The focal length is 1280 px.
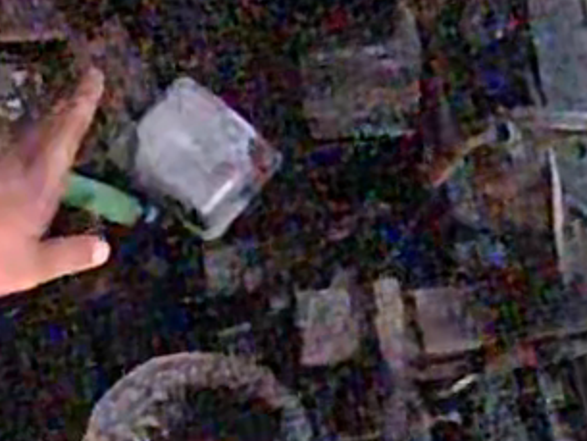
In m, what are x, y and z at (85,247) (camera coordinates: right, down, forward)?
(-0.109, 0.014, 0.666)

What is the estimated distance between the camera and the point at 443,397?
691 mm

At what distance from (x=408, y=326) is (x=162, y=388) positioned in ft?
0.468

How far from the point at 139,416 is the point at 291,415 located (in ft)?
0.284

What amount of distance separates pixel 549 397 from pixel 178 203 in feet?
0.810

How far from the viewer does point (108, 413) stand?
0.718 m

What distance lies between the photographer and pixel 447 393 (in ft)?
2.270

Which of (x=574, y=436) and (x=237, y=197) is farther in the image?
(x=237, y=197)

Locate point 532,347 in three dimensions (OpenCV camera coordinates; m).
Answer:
(0.124, 0.066, 0.675)

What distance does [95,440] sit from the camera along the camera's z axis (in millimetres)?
714

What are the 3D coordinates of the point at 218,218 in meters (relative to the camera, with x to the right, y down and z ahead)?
(-0.045, -0.001, 0.768)

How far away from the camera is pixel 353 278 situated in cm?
71.8

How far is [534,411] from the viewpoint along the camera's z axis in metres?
0.678

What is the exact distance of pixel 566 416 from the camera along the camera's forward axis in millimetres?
671

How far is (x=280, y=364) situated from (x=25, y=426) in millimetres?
150

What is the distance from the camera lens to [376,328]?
70.8 centimetres

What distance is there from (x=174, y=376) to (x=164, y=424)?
2.8 cm

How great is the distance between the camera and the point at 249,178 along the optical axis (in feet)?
2.525

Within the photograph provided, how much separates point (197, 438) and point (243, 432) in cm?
2.6
